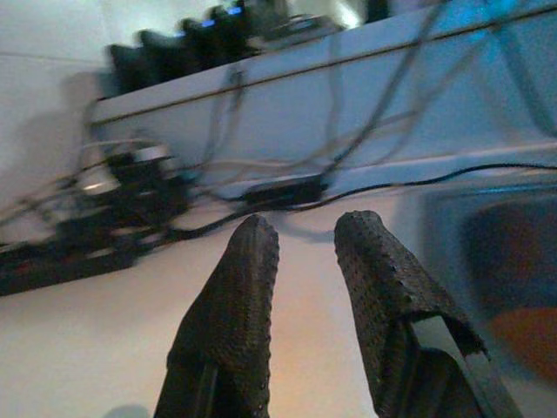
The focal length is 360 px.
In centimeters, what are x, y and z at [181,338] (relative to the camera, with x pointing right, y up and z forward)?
(-1.8, -2.4, 6.4)

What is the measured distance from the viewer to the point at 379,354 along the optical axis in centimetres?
6.7

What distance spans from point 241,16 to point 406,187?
0.387 m

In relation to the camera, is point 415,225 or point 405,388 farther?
point 415,225

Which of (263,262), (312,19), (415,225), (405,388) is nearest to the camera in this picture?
(405,388)

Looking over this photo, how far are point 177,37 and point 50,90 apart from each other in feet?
0.847

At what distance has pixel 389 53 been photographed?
1.537 feet

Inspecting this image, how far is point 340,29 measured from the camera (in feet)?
1.605

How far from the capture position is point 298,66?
0.517m

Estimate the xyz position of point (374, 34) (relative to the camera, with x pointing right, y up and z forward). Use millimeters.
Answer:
(123, 229, 462)

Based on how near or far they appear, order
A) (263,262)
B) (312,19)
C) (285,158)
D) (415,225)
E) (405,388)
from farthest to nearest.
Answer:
1. (285,158)
2. (312,19)
3. (415,225)
4. (263,262)
5. (405,388)

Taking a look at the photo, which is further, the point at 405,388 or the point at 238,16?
the point at 238,16

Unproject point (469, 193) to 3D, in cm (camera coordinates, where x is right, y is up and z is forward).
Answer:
(22.6, 1.7, 42.2)

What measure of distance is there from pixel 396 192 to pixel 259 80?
26.8cm

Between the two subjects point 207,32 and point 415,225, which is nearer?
point 415,225

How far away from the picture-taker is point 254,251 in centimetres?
8.4

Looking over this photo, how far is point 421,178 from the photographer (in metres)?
0.492

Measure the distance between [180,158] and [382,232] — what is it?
2.035ft

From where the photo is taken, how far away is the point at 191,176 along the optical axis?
2.137 feet

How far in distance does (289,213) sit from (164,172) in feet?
0.821

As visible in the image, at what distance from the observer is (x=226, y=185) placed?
24.91 inches

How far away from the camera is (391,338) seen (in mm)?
63

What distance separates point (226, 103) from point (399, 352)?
57.0 cm
